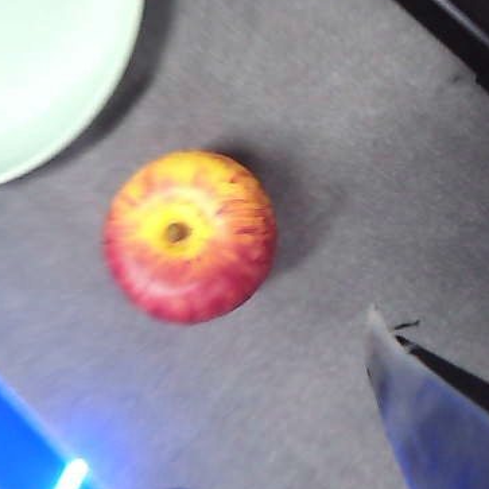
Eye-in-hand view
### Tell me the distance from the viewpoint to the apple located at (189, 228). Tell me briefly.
About 238 millimetres.

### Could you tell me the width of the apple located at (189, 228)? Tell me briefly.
69 millimetres or so.

